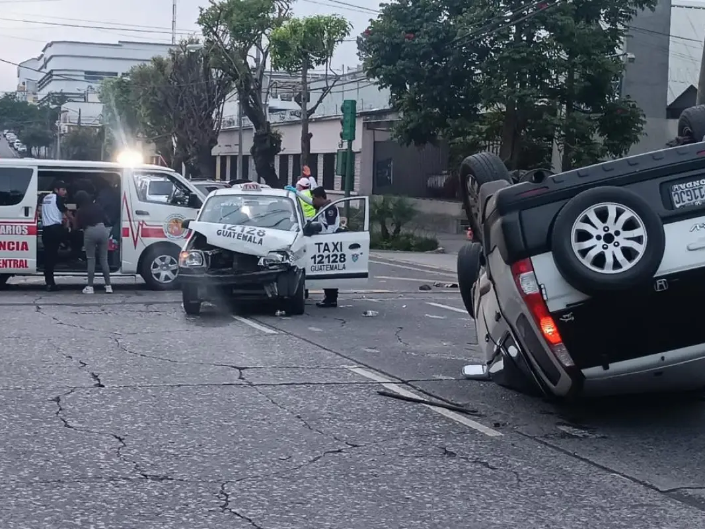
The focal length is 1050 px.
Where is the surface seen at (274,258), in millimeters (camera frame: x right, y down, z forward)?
(-1000, -81, 13392)

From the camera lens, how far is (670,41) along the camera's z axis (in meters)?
33.4

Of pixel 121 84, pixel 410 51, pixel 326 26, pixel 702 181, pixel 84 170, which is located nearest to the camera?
pixel 702 181

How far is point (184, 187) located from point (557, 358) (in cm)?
1091

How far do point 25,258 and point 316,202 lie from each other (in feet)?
15.3

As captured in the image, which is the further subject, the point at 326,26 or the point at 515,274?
the point at 326,26

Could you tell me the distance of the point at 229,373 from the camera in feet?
31.7

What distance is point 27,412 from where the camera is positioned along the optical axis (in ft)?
25.8

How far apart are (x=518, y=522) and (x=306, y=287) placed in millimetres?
9161

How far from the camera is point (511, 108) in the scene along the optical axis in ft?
87.2

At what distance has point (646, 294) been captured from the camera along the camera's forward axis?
22.8ft

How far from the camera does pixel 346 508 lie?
5.71m

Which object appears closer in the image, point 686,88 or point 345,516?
point 345,516

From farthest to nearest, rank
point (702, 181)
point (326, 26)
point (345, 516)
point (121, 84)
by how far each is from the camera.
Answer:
point (121, 84) → point (326, 26) → point (702, 181) → point (345, 516)

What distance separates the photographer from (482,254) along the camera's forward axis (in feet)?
30.3

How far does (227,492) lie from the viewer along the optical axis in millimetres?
5962

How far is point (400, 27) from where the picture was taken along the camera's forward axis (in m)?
28.0

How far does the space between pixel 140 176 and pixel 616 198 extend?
11.3 meters

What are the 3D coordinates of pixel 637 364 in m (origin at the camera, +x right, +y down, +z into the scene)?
(1.98, 0.69, 7.28)

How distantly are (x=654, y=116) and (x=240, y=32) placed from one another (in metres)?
20.0

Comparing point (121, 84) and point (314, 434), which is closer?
point (314, 434)

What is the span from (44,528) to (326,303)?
33.2ft

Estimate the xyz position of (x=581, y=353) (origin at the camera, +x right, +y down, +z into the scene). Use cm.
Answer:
(158, 61, 726)
